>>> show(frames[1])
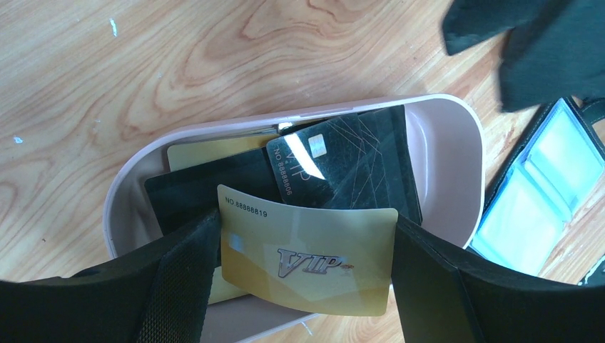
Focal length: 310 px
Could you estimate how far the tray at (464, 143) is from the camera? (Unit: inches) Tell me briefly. 7.1 in from the camera.
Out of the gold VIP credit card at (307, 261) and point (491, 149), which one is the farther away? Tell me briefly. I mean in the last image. Point (491, 149), by depth.
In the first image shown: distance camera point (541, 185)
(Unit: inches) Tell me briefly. About 9.8 in.
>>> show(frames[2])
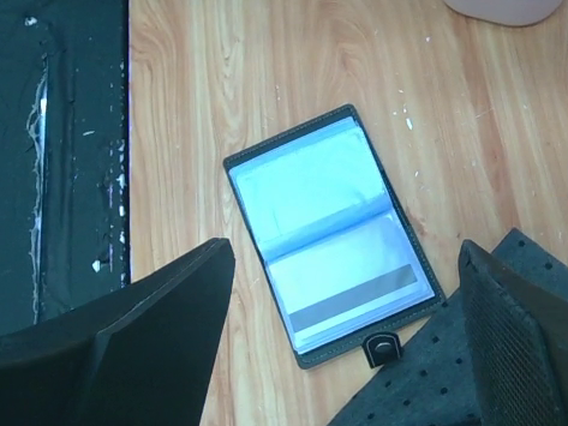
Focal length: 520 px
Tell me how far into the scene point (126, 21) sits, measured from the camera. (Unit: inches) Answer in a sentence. It's roughly 17.4 in from the lens.
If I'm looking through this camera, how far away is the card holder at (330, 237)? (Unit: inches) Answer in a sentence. It's roughly 13.8 in from the lens.
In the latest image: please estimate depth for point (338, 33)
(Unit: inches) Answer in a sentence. Its depth is about 15.5 in.
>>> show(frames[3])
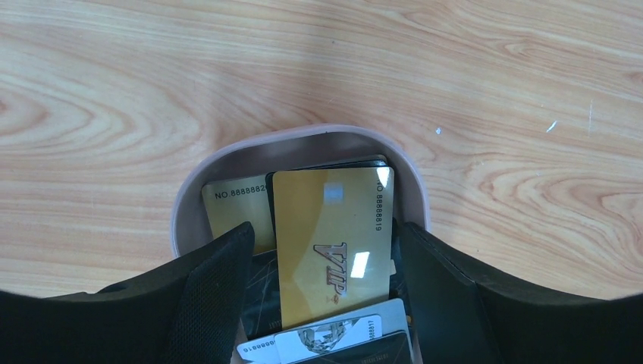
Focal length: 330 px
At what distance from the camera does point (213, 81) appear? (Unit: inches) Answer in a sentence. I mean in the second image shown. The camera is 16.0 in from point (213, 81).
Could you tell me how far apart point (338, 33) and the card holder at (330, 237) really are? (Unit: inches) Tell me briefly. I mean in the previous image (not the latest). Close to 6.4 in.
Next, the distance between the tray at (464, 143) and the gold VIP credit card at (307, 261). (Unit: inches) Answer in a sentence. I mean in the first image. It comes to 4.7 in.
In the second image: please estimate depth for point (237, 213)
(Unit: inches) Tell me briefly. 14.9 in or so.
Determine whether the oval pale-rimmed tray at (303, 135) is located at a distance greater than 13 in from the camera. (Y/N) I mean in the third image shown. N
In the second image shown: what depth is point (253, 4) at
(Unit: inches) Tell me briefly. Estimated at 16.4 in.
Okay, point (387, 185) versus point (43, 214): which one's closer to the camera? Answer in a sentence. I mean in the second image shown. Point (387, 185) sits closer.
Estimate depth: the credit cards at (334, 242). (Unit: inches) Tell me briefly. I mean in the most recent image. 5.7 in.
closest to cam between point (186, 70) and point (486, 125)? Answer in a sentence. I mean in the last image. Point (186, 70) sits closer.
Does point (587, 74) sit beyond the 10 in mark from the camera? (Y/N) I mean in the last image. N
